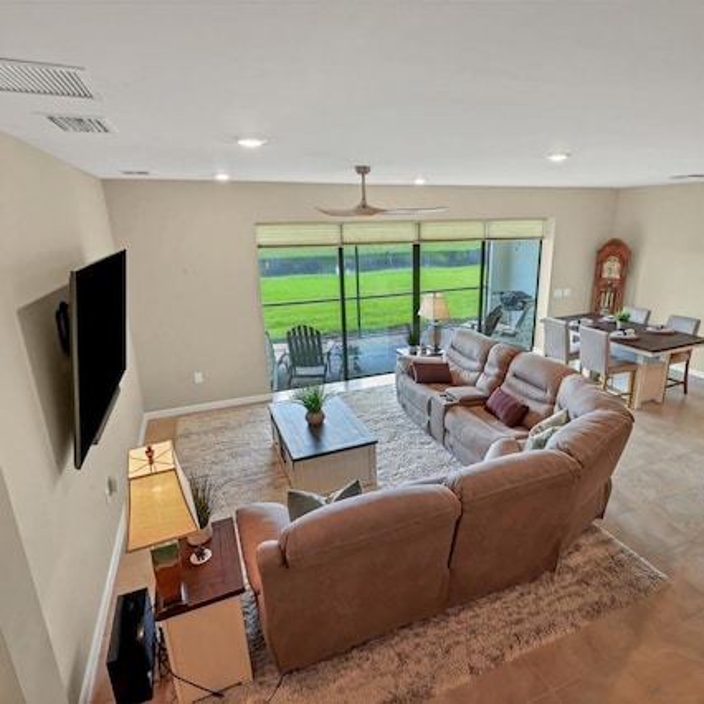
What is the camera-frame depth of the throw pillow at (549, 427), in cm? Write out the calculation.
Opposite edges: (565, 409), (526, 450)
Physical size parallel to the image plane ≈ 40.6 cm
Size in pixels = √((565 − 526)² + (450 − 409)²) = 57 px
Focal length ≈ 450 px
Depth = focal length × physical size / size in pixels = 450 × 40.6 / 57 = 320.5 cm
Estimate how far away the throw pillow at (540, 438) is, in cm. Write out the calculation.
Opposite edges: (524, 446), (561, 427)
Physical size parallel to the image plane ≈ 28.1 cm
Size in pixels = √((561 − 524)² + (446 − 427)²) = 42 px
Depth = focal length × physical size / size in pixels = 450 × 28.1 / 42 = 301.1 cm
